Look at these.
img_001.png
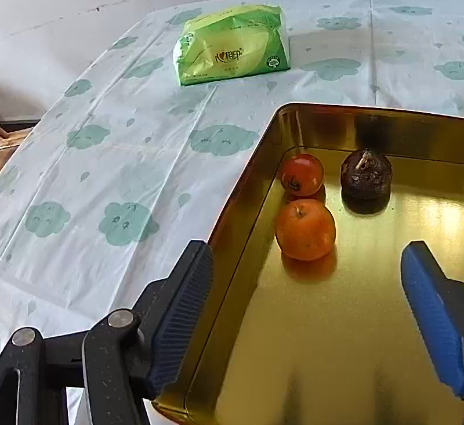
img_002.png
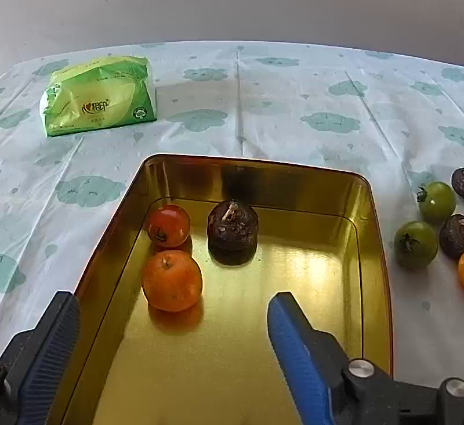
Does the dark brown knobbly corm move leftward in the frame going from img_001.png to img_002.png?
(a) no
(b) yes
b
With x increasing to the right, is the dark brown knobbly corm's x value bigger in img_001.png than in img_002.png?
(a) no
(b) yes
b
